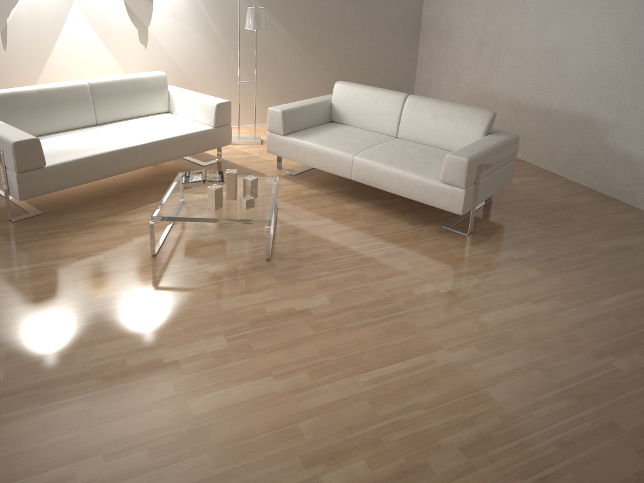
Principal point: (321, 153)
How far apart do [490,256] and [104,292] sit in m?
2.28

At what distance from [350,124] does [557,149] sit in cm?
192

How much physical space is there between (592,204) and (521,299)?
1.77 m

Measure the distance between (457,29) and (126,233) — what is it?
4.17m

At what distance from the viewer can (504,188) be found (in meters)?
4.60

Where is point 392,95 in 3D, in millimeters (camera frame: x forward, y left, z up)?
(4501, -578, 470)

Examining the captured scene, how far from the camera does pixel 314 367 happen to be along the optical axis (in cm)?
241

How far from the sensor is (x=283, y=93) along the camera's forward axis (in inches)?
240

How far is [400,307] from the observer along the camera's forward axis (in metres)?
2.88

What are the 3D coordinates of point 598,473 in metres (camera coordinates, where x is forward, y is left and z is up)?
(1.96, -0.99, -1.14)

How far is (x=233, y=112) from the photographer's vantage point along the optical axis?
5904 millimetres

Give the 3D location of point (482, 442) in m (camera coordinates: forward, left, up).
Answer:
(2.07, -0.60, -1.08)

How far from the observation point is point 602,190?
15.2 feet

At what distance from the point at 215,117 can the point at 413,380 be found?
283 cm

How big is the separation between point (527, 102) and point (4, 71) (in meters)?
4.78

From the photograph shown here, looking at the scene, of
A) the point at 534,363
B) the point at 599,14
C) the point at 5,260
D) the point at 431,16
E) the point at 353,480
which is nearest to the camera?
the point at 353,480

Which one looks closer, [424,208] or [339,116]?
[424,208]

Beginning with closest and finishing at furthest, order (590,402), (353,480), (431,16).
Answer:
(353,480), (590,402), (431,16)

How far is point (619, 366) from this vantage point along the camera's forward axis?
2.52 m

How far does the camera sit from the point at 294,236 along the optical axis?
3.58m

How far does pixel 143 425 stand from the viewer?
206 cm

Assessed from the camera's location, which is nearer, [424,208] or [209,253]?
[209,253]

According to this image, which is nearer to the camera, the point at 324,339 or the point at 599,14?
the point at 324,339
